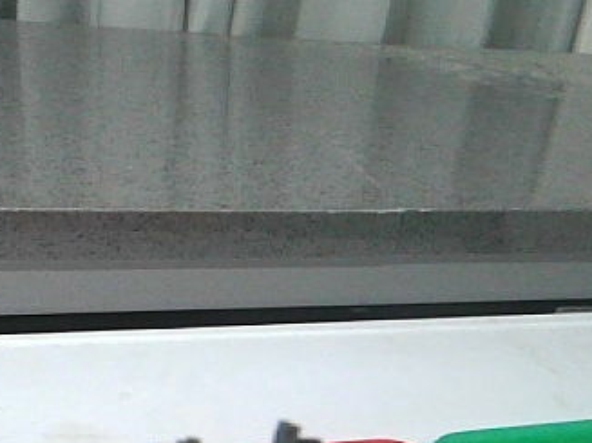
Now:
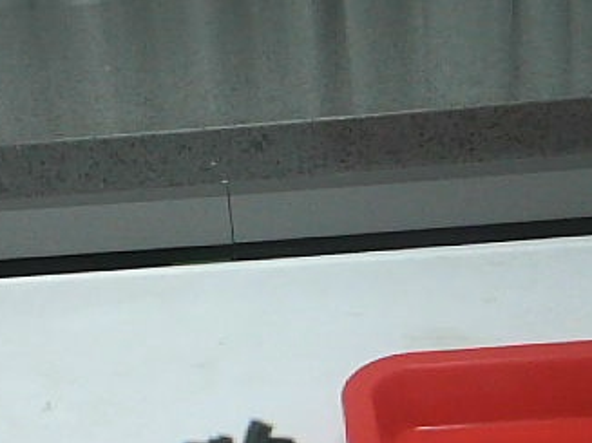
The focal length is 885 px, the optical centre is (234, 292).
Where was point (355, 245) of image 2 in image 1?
[6, 325]
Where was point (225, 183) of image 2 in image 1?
out of view
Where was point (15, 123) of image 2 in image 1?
out of view
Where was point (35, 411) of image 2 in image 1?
out of view
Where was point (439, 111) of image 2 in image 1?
[89, 211]
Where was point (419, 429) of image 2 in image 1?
out of view
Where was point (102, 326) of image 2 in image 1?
out of view
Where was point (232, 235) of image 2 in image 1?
out of view
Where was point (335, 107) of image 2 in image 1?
out of view
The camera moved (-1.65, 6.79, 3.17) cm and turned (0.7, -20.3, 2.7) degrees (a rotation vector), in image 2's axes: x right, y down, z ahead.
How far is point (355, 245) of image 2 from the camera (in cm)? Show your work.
Same point in image 1: (6, 325)
Lens distortion: small
Without the rotation = (6, 325) rotated by (-0.7, 20.3, -2.7) degrees = (327, 338)
Parallax in y = 338 - 245 = 93 px
Pixels from centre = 338 - 292 = 46 px
Depth = (focal length × move down - pixels from centre × move ahead) / parallax = (885 × 6.79 - 46 × 3.17) / 93 = (6009.15 - 145.82) / 93 = 5863.33 / 93 = 63.0 cm
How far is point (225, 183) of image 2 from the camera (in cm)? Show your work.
Same point in image 1: out of view, so can't triangulate
Depth by eye ≈ 60.1 cm
